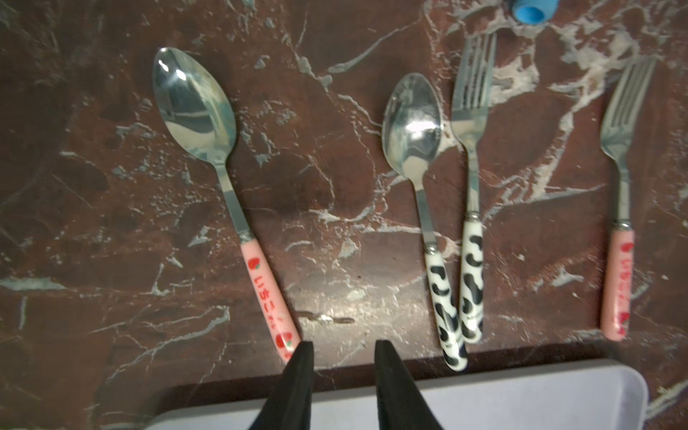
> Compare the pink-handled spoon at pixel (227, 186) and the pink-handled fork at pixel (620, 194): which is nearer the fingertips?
the pink-handled spoon
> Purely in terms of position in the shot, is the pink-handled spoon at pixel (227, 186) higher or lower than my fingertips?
higher
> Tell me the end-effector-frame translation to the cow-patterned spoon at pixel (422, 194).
right: 2.0 in, up: 1.1 in, forward: 3.1 in
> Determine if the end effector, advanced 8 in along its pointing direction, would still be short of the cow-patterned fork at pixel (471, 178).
no
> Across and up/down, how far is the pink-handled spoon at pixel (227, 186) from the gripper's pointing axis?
left: 2.7 in, up: 1.5 in
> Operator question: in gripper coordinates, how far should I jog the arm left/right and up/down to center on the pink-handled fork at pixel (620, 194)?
right: 7.4 in, up: 1.0 in
